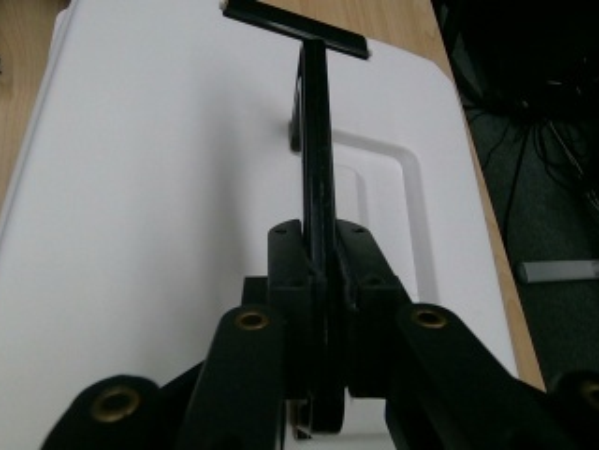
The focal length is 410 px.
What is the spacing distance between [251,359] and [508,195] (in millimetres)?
1593

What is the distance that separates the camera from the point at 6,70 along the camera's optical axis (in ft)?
0.981

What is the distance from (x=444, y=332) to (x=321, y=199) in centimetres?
4.9

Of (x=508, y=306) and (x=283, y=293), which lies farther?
(x=508, y=306)

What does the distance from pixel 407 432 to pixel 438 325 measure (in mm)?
19

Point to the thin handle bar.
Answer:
[315,141]

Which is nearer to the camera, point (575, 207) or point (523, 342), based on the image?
point (523, 342)

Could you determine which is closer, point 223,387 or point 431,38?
point 223,387

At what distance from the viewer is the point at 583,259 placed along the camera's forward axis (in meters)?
1.524

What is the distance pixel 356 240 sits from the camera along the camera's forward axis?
96 mm

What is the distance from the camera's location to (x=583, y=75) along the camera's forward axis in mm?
1535

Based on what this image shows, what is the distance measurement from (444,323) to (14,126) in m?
0.334

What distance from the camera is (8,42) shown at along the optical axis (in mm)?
306

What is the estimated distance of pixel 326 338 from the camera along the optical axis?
0.282 ft

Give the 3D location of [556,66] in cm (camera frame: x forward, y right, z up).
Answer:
(135.4, 83.7, 51.6)

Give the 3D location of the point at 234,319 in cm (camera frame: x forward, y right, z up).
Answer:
(7.0, -1.1, -1.6)

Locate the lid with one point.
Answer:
(146, 188)

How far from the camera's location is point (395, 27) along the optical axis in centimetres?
48.7

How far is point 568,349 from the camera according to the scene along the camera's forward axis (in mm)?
1342
